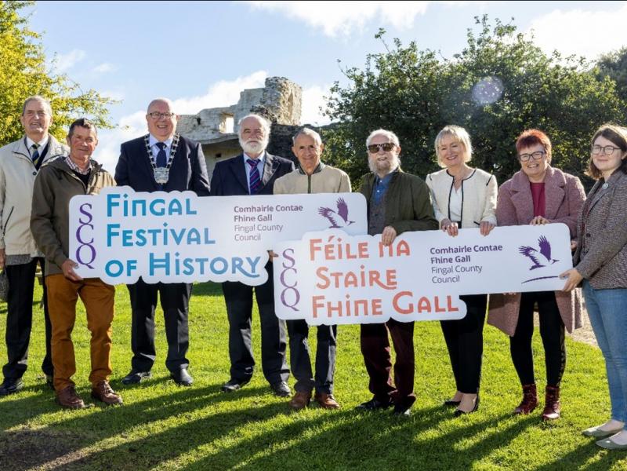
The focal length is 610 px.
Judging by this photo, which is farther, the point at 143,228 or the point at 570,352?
the point at 570,352

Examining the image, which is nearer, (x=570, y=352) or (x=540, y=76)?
(x=570, y=352)

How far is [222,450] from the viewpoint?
4.35 m

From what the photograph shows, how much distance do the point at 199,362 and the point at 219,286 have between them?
23.4 feet

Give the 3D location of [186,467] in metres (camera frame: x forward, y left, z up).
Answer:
(4.06, 0.85, -1.54)

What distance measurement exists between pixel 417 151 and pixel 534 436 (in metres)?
15.0

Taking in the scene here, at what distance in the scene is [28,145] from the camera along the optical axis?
566 centimetres

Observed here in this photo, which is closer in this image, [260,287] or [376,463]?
[376,463]

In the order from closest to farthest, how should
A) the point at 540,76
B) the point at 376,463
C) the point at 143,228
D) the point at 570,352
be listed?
the point at 376,463 < the point at 143,228 < the point at 570,352 < the point at 540,76

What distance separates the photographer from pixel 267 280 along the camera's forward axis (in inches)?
213

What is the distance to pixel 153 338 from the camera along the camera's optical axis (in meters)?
6.09

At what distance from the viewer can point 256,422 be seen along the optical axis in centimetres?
486

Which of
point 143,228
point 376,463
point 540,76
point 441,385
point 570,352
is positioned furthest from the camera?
point 540,76

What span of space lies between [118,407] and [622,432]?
396 centimetres

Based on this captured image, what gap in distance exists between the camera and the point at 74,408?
16.8 feet

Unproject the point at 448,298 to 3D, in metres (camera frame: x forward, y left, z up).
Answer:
(4.61, -1.02, -0.48)

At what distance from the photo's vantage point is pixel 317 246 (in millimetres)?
4648

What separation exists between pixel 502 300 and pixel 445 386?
1547mm

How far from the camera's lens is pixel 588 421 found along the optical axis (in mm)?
4863

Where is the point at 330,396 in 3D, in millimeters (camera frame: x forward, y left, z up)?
(5199, -144, -1376)

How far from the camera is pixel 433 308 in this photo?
4598mm

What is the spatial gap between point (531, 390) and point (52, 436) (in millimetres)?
3772

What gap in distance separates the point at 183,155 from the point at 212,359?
2862 millimetres
